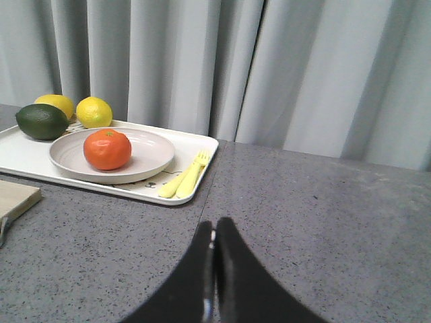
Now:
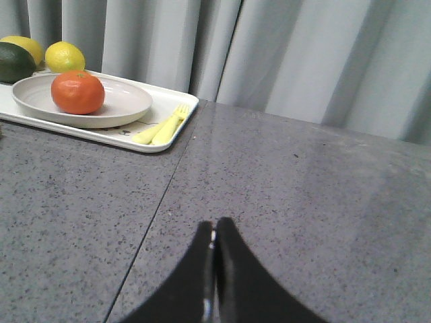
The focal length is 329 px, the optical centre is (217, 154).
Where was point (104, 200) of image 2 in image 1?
[135, 261]
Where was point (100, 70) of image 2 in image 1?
[125, 118]
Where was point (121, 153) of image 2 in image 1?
[148, 207]
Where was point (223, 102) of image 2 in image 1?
[243, 141]
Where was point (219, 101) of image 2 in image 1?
[238, 141]
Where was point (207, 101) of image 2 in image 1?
[226, 142]
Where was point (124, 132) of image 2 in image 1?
[150, 185]
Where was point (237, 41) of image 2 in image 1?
[252, 84]
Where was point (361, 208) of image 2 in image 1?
[382, 255]
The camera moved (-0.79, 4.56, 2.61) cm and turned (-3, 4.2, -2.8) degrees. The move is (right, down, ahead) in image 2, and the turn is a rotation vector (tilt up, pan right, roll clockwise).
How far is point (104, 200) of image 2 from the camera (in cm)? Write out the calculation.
Match in image 1: (135, 261)
Lens distortion: small
Corrected for the turn = (135, 261) rotated by (3, -4.2, 2.8) degrees = (106, 240)
Shift in y = 240 - 200 = 40 px
Pixels from centre = 240 - 154 = 86 px
Depth = (focal length * move down - pixels from centre * move ahead) / shift = (329 * 4.56 - 86 * 2.61) / 40 = (1500.24 - 224.46) / 40 = 1275.78 / 40 = 31.9 cm
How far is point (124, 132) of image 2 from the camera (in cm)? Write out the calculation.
Match in image 1: (150, 185)
Lens distortion: small
Corrected for the turn = (150, 185) rotated by (3, -4.2, 2.8) degrees = (124, 164)
Shift in y = 164 - 132 = 32 px
Pixels from centre = 164 - 154 = 10 px
Depth = (focal length * move down - pixels from centre * move ahead) / shift = (329 * 4.56 - 10 * 2.61) / 32 = (1500.24 - 26.1) / 32 = 1474.14 / 32 = 46.1 cm
